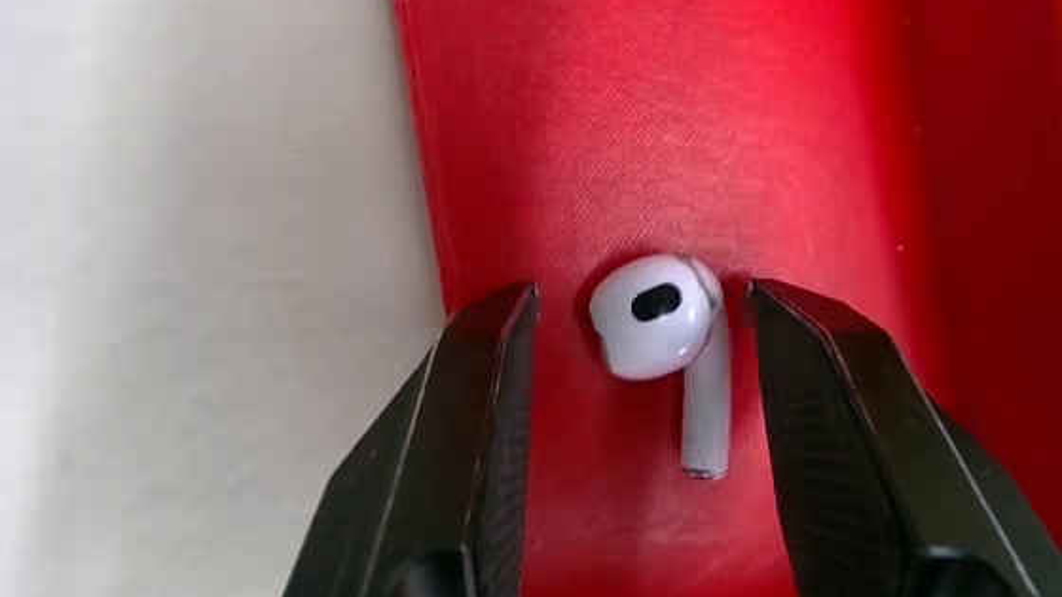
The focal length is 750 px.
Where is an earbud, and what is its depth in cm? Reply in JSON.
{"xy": [659, 317], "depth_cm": 9.9}
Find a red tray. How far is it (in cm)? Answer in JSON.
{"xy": [848, 118], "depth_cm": 11.0}
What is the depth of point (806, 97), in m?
0.11
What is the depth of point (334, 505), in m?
0.06
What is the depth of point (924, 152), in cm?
11.1
